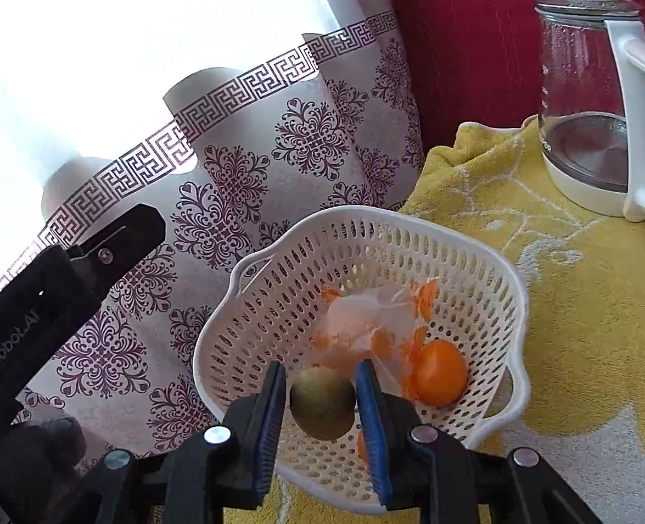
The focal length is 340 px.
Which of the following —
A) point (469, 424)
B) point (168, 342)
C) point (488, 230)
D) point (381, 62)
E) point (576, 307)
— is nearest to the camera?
point (469, 424)

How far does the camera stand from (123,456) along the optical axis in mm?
63

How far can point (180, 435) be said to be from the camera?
0.389 m

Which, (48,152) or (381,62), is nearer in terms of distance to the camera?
(48,152)

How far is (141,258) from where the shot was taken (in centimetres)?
11.0

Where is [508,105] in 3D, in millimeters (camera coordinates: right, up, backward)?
(413, 358, -616)

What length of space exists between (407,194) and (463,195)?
44.8 cm

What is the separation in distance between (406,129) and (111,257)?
673 mm

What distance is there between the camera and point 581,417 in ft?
0.457

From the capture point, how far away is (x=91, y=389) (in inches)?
12.21

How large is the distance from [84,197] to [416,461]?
45.0 centimetres

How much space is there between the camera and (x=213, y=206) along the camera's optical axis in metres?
0.382

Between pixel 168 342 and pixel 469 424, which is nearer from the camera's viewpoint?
pixel 469 424

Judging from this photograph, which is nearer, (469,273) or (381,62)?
(469,273)

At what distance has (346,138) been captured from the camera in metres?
0.530

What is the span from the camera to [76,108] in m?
0.291

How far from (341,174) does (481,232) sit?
316 millimetres

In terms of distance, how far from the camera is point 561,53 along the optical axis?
0.599ft

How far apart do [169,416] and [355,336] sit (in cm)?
32.5

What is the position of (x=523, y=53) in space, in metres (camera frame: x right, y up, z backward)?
(0.415, 0.441, -0.511)

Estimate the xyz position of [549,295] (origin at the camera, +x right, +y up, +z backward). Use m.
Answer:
(0.159, -0.021, -0.198)

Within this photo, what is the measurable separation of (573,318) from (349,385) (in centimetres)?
17.7

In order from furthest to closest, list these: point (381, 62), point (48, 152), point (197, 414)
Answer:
point (381, 62), point (197, 414), point (48, 152)
